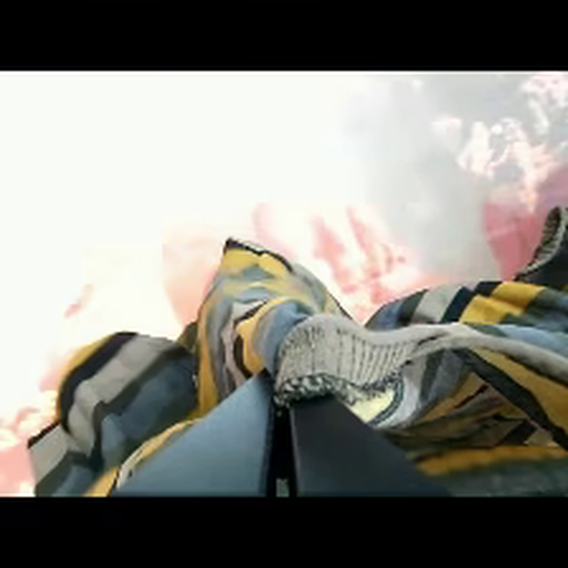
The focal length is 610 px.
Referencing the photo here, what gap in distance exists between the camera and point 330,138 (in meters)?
0.543

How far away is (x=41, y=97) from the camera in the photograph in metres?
0.454

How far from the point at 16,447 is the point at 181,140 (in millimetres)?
267

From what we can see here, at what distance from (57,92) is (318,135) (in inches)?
8.63

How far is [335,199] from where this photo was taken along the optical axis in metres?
0.541

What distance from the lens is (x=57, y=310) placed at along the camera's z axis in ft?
1.493

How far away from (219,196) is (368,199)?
0.465 feet

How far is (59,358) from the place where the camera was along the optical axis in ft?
1.483

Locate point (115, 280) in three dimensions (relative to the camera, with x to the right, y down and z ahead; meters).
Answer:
(-0.116, -0.011, 0.469)

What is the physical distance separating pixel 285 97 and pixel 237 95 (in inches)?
1.72

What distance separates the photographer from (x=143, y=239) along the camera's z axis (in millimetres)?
479

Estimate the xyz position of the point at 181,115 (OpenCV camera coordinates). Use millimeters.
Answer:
(-68, -145, 494)

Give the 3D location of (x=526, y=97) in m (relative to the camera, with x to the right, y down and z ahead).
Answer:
(0.264, -0.199, 0.617)

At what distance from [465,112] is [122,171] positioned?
0.337 metres

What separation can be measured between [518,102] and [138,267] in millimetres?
418

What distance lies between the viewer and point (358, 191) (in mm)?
550

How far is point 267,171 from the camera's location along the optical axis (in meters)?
0.516

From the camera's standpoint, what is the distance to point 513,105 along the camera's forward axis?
611mm
